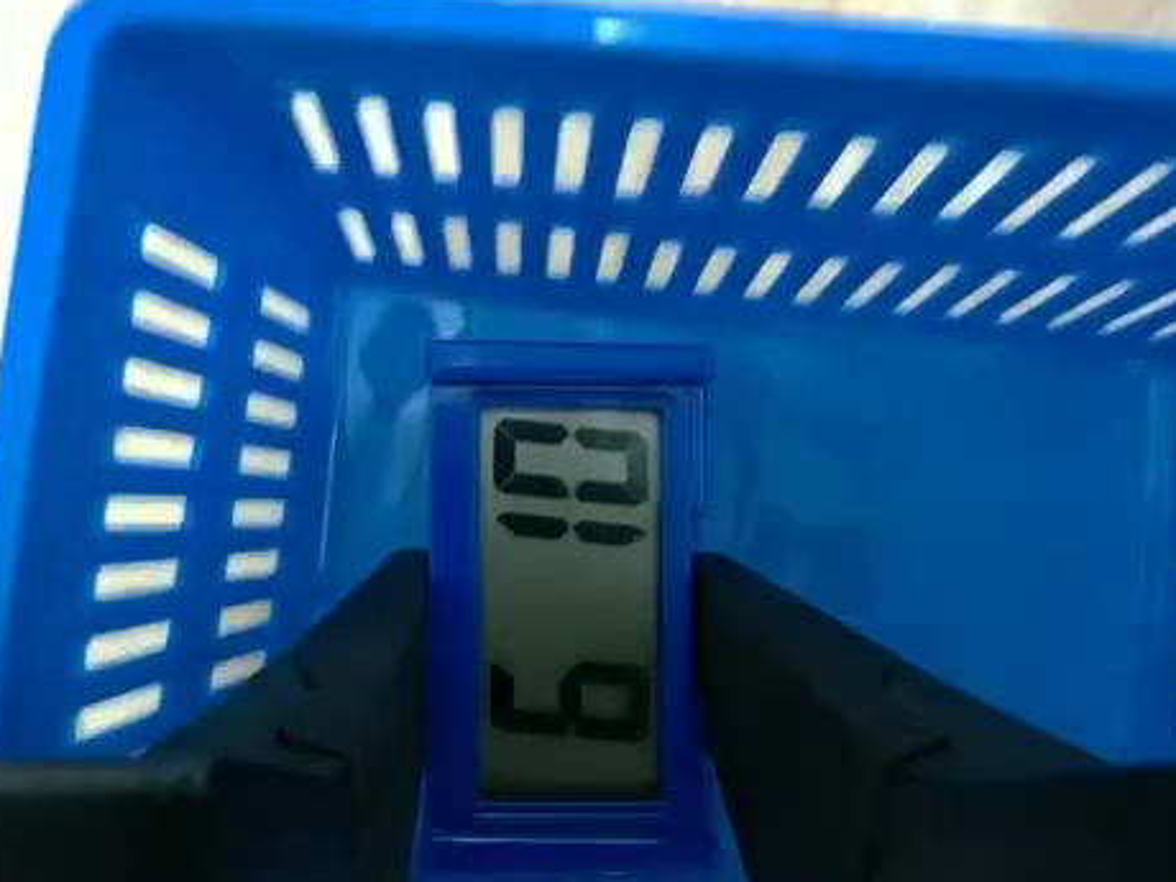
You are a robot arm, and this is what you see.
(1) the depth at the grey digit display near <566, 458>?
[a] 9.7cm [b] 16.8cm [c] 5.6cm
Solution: [a] 9.7cm
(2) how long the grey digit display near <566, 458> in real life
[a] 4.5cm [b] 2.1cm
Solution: [a] 4.5cm
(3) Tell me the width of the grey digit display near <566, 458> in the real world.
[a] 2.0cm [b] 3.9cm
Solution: [a] 2.0cm
